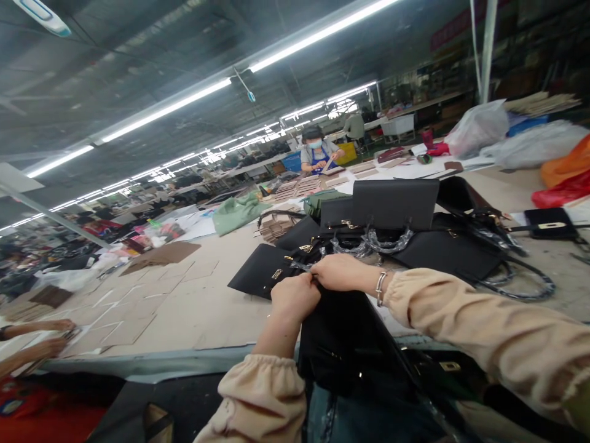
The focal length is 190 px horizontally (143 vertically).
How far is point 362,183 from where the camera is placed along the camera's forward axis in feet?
1.90

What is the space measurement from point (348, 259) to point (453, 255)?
1.131ft

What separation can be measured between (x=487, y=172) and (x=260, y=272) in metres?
1.19

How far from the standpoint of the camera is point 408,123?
381.3 cm

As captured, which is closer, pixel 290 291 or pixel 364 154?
pixel 290 291

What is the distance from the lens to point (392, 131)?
4.08 m

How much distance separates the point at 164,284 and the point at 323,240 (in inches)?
35.33

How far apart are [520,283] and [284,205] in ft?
3.91

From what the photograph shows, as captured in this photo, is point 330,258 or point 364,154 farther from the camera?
point 364,154

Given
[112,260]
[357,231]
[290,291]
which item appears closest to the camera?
[290,291]

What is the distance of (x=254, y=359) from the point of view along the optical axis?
0.23 m

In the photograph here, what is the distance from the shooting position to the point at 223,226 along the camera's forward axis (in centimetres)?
138.4

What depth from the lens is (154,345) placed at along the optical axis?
641 mm

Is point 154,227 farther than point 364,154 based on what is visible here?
No

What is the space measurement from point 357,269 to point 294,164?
401.6cm

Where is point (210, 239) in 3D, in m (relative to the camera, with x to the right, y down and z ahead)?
(-0.573, 0.169, 1.359)

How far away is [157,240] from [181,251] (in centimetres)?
45.6

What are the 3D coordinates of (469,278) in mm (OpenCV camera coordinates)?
(414, 180, 411)

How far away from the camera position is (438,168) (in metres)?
1.08

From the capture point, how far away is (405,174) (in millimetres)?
1114

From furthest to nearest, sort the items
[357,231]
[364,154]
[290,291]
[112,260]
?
[364,154] → [112,260] → [357,231] → [290,291]

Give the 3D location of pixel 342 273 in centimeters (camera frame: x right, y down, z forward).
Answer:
(7.6, 10.9, 29.3)

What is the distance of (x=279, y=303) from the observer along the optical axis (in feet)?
0.96
